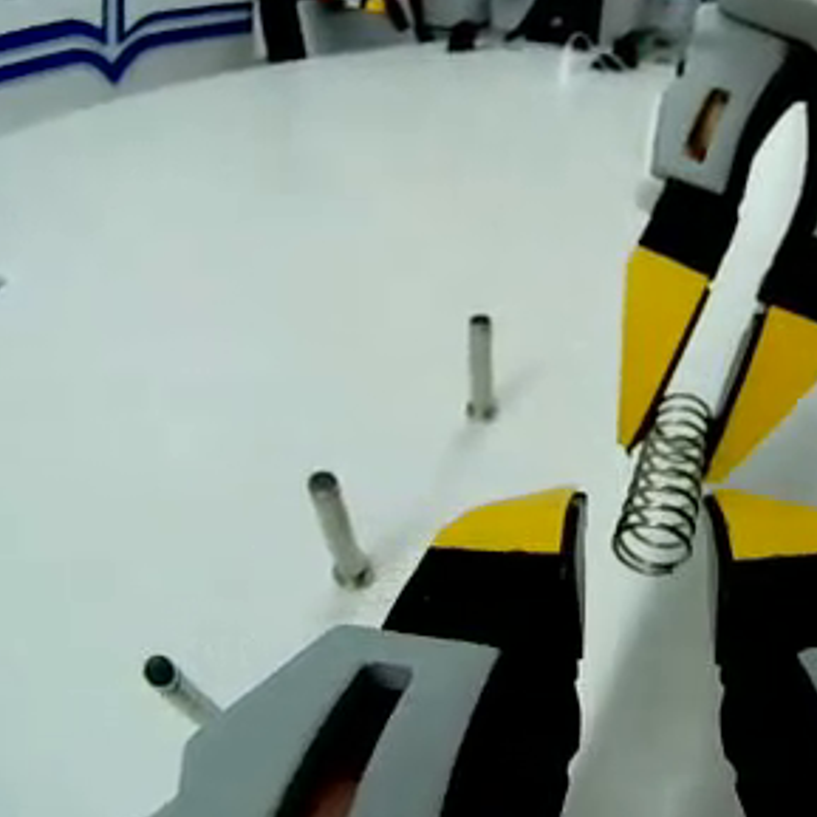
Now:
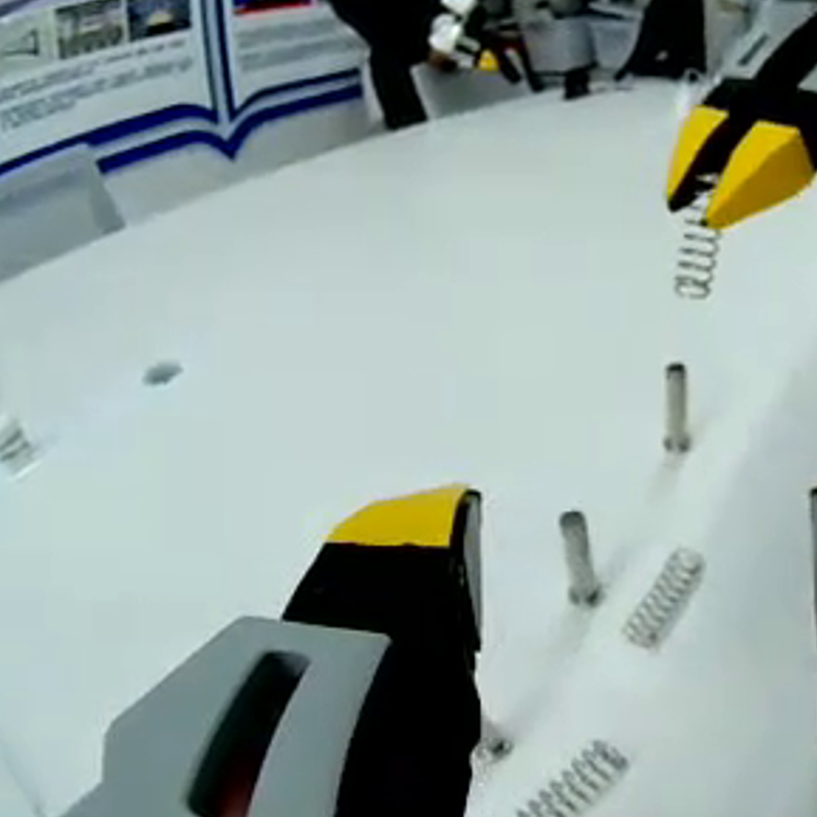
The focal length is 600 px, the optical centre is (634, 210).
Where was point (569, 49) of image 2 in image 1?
[464, 4]
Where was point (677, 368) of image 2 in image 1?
[481, 321]
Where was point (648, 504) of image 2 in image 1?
[441, 476]
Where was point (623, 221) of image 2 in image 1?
[476, 174]
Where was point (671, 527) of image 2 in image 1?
[466, 505]
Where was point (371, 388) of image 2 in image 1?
[182, 320]
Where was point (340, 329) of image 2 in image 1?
[166, 256]
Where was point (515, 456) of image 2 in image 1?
[311, 408]
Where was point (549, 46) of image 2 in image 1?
out of view
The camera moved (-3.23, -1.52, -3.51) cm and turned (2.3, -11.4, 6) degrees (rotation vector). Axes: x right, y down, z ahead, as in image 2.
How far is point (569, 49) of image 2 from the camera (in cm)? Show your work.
Same point in image 1: (464, 4)
Lens distortion: too large to triangulate
Estimated depth ≈ 266.1 cm
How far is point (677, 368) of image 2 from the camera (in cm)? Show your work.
Same point in image 1: (481, 321)
Lens distortion: small
Without the rotation = (481, 321) rotated by (-2.3, 11.4, -6) degrees = (616, 352)
Parallax in x = 616 − 677 = -61 px
Pixels from centre = 616 − 634 = -18 px
Depth = (focal length × move right − pixels from centre × move ahead) ÷ parallax = (600 × (-3.23) − (-18) × (-3.51)) ÷ (-61) = (-1938 − 63.18) ÷ (-61) = -2001.18 ÷ (-61) = 32.8 cm
